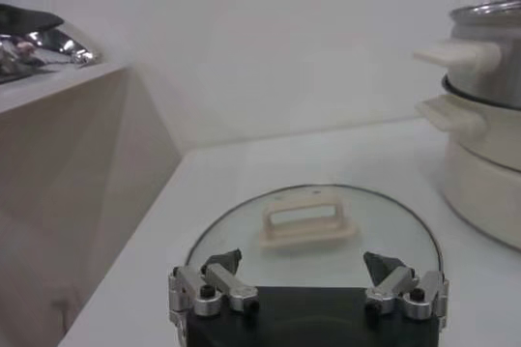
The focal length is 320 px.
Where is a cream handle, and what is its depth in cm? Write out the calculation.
Location: (469, 56)
Edges: (414, 52), (499, 58)
Size in pixels = √((499 - 414)² + (58 - 52)²) = 85 px
Actual size ≈ 7.6 cm
Depth = focal length · actual size / size in pixels = 320 · 7.6 / 85 = 28.6 cm
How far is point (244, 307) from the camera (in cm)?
14.6
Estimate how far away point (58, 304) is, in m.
0.945
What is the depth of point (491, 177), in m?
0.310
